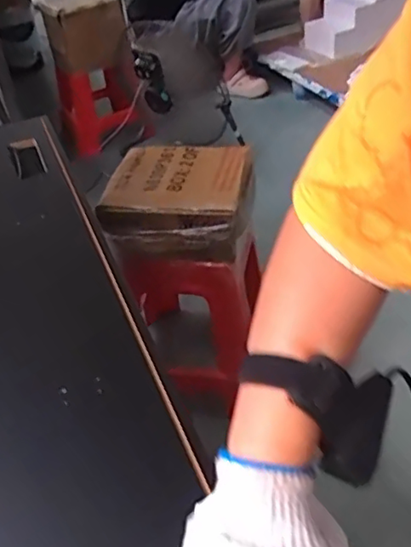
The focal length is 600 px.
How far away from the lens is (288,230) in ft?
1.304

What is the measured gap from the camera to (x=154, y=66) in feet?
7.849

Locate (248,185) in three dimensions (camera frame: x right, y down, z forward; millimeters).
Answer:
(92, -191, 1294)

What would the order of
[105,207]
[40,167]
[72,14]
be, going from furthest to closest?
[72,14] → [105,207] → [40,167]

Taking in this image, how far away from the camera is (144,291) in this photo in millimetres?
1441

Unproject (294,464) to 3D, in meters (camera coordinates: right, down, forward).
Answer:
(0.051, 0.110, 0.343)

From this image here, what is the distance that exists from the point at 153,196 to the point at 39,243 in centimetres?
29.8

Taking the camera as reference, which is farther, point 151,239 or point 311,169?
point 151,239

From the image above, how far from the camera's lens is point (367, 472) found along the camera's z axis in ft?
1.226

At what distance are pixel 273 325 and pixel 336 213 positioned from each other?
0.263ft

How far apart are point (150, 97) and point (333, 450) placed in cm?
247.5

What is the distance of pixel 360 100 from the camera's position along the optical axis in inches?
13.20

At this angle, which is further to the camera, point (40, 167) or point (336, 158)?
point (40, 167)

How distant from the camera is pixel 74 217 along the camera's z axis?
43.15 inches

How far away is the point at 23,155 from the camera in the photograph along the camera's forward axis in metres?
1.002

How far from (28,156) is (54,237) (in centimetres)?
15.7

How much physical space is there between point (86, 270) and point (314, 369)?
0.841 m

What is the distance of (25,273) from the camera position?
1.071 metres

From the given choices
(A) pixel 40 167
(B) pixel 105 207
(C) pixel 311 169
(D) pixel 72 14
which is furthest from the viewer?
(D) pixel 72 14

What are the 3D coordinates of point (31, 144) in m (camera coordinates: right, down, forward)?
(-0.296, -0.220, 1.006)

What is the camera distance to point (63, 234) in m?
1.095

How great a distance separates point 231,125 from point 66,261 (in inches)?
61.30

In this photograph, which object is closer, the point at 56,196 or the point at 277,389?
the point at 277,389
